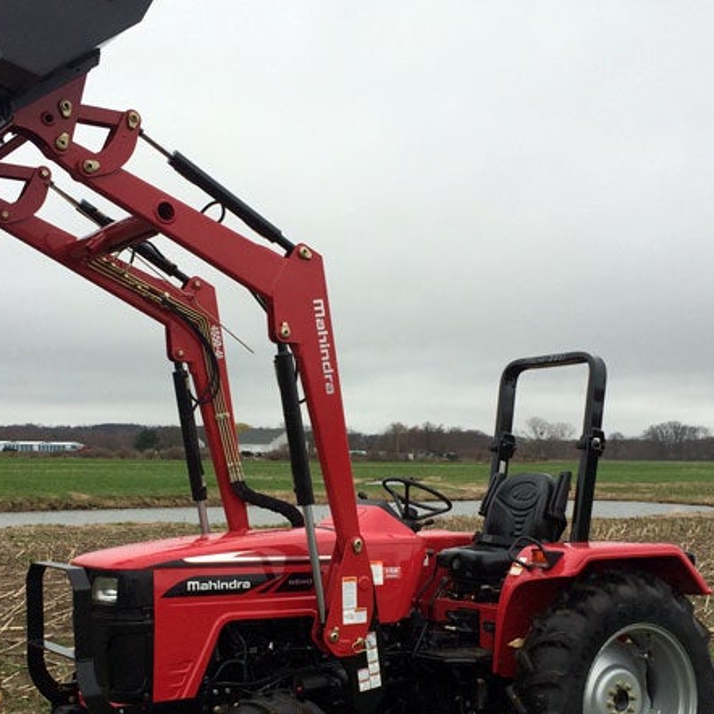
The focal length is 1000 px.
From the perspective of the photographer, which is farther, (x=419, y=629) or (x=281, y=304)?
(x=419, y=629)

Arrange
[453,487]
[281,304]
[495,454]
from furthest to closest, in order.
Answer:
1. [453,487]
2. [495,454]
3. [281,304]

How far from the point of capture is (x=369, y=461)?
75.3 m

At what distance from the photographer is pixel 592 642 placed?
501 cm

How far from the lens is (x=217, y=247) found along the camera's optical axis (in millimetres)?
4488

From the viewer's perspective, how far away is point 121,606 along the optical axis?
4.39 m

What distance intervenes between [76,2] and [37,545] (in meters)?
15.3

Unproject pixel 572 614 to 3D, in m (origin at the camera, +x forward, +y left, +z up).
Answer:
(5.07, -1.10, -1.31)

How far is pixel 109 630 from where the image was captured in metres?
4.37

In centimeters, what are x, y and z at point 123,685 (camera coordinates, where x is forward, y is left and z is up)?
(435, 104, -147)

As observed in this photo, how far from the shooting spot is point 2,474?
52225 millimetres

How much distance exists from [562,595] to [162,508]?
3301 cm

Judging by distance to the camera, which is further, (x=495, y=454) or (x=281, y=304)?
(x=495, y=454)

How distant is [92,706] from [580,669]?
2.37 meters

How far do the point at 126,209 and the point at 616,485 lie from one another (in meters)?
52.8

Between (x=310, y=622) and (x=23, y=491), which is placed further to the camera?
(x=23, y=491)

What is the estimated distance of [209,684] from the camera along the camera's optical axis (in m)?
4.54

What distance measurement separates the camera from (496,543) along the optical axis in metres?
5.69

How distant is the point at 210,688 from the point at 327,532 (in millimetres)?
1075

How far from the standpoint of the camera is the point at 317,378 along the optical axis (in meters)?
4.64

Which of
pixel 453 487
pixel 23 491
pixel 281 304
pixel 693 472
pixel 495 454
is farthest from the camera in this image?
pixel 693 472

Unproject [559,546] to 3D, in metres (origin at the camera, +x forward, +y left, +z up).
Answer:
(5.42, -1.10, -1.03)

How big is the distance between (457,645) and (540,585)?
1.80 ft
